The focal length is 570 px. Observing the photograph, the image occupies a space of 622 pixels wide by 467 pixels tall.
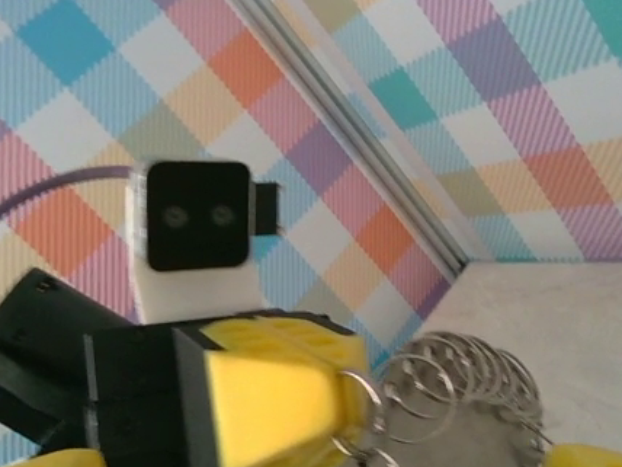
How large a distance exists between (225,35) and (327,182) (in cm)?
26.6

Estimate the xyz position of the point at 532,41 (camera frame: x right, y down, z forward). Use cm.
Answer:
(23.2, -20.1, 60.5)

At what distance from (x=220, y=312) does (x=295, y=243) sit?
2.169 ft

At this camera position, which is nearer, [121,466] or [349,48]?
[121,466]

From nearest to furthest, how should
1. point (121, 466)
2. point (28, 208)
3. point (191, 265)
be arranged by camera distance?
point (121, 466) < point (191, 265) < point (28, 208)

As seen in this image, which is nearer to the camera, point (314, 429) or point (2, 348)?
point (314, 429)

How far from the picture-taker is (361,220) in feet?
3.08

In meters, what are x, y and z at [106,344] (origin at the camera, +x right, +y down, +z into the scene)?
(-0.069, 0.037, 0.191)

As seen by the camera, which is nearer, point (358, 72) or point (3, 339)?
point (3, 339)

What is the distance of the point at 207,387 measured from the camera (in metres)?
0.16

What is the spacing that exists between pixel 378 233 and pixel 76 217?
0.47 metres

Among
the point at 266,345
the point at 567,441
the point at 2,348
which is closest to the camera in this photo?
the point at 266,345

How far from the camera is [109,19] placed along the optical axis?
777mm

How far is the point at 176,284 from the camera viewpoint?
0.21 metres

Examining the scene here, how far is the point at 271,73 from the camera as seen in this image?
879 mm

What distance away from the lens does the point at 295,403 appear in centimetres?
14.4

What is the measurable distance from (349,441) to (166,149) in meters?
0.71

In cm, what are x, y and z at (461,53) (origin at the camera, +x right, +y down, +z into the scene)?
(17.8, -21.2, 68.2)

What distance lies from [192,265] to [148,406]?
2.07 inches

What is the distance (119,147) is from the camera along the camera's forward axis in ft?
2.54

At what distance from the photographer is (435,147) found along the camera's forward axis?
840 mm

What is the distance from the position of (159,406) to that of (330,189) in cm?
73.7

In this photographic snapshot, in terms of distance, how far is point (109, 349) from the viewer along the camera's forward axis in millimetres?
191
